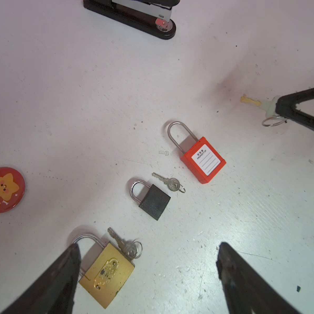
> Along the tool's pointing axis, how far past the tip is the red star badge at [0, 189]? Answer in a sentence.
Ignoring sideways offset, the red star badge at [0, 189] is ahead of the fingertips along the tool axis by 10.7 cm.
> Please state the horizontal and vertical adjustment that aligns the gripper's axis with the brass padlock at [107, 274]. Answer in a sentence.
The gripper is lined up with the brass padlock at [107, 274] once it moves 4.3 cm to the left and 10.5 cm down.
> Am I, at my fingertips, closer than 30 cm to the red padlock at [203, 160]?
yes
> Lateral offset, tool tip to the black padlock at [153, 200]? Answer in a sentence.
With respect to the gripper tips, the lateral displacement of the black padlock at [153, 200] is 0.7 cm to the right.
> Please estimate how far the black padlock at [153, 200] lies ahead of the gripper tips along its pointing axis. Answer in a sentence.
For the fingertips to be even with the black padlock at [153, 200], the arm must advance 10.9 cm.
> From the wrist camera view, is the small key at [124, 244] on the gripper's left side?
yes
